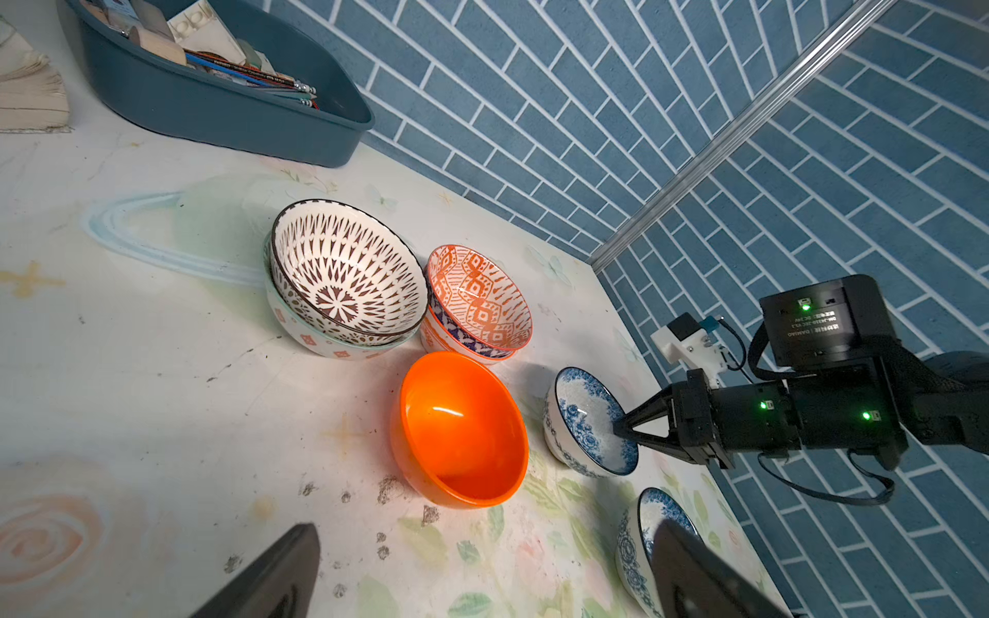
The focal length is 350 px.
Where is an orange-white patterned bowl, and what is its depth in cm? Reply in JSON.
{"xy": [475, 294], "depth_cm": 37.2}
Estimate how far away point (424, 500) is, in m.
0.26
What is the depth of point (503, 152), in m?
0.62
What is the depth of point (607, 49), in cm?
53.7
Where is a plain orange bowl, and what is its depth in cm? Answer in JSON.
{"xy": [458, 428], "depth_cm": 29.3}
